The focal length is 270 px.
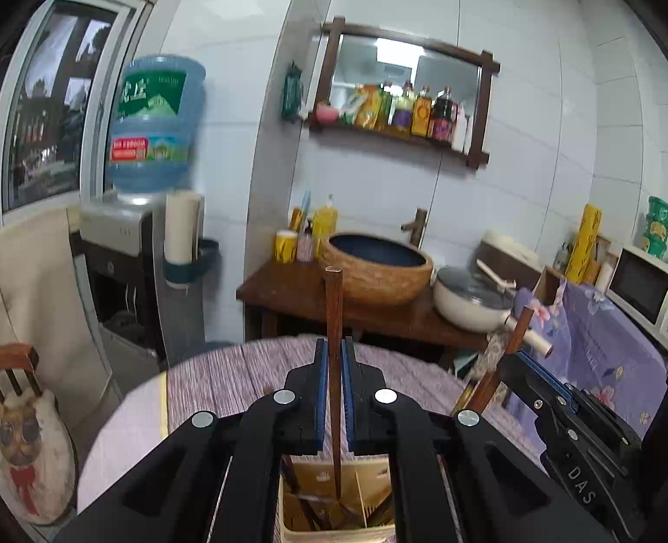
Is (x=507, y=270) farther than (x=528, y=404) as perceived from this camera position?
Yes

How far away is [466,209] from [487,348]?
1.923 ft

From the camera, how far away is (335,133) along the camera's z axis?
3.195ft

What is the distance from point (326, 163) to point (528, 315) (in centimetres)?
102.2

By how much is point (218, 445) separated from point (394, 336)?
2.402 feet

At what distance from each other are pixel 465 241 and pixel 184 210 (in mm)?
1046

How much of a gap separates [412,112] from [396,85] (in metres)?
0.147

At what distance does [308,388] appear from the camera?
3.33 inches

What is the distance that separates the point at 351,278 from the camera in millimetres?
732

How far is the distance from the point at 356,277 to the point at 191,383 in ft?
1.619

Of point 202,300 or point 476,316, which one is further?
point 202,300

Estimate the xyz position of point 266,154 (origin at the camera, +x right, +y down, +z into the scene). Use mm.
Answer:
(-206, -355, 737)

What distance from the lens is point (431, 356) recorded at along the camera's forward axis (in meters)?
0.793

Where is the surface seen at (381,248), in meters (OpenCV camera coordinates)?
(0.177, -0.085, 0.992)

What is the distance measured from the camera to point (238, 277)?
31.71 inches

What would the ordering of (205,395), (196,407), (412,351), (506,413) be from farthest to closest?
1. (412,351)
2. (506,413)
3. (205,395)
4. (196,407)

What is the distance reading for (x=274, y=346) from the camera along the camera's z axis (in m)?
0.537

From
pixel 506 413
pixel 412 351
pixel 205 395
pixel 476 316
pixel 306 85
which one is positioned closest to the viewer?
pixel 205 395

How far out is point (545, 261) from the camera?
1.006 m

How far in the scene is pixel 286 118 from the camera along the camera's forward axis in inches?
29.18

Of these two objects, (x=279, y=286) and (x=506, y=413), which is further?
(x=279, y=286)

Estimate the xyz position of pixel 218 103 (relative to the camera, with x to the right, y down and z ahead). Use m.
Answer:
(-0.337, -0.496, 0.616)

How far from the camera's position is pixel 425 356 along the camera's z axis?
791mm
